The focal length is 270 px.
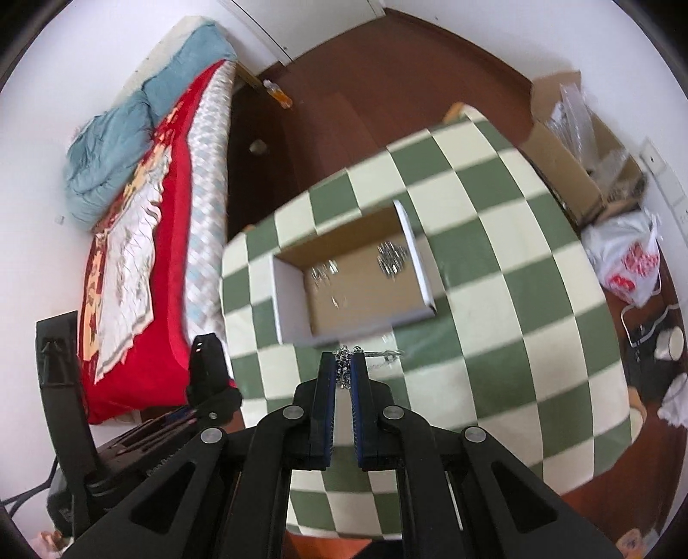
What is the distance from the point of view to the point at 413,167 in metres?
0.351

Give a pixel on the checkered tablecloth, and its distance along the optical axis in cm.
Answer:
(495, 326), 26.7 cm

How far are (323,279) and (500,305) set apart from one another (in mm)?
240

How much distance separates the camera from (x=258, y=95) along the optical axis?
150.9 centimetres

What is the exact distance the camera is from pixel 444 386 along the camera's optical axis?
0.280m

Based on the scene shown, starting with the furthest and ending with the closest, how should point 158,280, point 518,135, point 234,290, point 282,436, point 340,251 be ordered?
point 518,135, point 158,280, point 234,290, point 340,251, point 282,436

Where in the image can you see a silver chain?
[344,371]

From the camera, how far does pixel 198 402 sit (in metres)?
0.181

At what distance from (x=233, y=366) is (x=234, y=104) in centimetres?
218.8

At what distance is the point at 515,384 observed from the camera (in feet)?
0.793

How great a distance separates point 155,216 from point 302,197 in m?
0.525

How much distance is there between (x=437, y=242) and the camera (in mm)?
318

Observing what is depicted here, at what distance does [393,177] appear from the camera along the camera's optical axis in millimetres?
363

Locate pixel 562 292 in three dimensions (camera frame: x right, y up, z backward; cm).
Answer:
(26.0, 0.0, -23.3)

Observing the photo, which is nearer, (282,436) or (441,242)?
(282,436)

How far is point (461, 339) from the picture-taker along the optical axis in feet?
0.929

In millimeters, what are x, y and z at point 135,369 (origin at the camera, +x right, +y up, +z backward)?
(-568, -212, -544)

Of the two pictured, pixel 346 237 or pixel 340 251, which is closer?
pixel 346 237

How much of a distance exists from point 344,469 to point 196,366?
254mm
